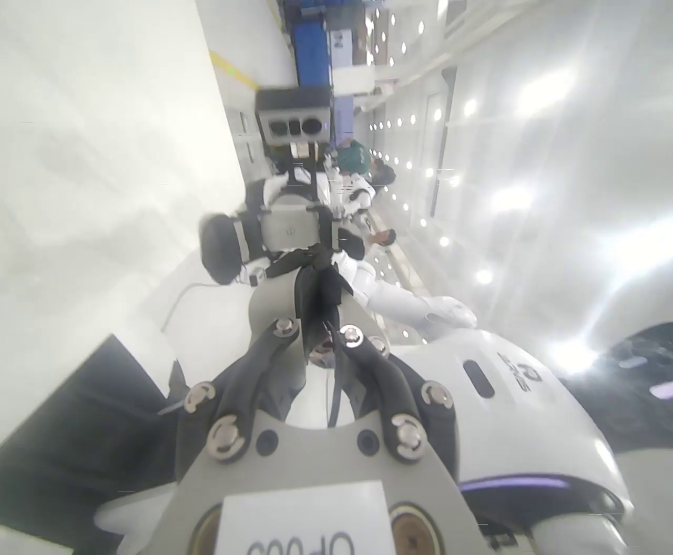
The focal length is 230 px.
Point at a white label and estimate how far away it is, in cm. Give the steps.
Location: (342, 519)
Opposite edges: (221, 517), (388, 517)
Apparent span = 388 - 221 = 167 px
True span ≈ 3.3 cm
Distance from the camera = focal length · true span / apparent span = 230 · 3.3 / 167 = 4.5 cm
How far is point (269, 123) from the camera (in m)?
0.20
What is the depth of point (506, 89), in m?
3.78
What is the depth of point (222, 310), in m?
1.84
